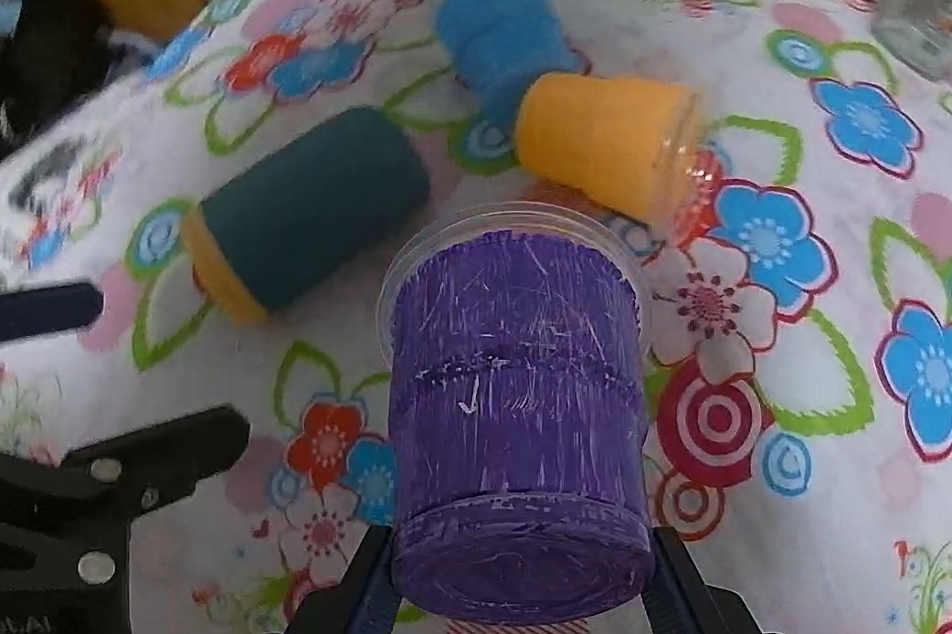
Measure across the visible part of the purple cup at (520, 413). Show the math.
Physical size ~ 5.5 cm
Opposite edges: (388, 421), (644, 407)
Size in pixels = sqrt((644 - 388)**2 + (421 - 407)**2) = 256 px
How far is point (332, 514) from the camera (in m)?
0.230
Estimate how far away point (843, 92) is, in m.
0.292
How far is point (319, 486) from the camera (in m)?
0.234
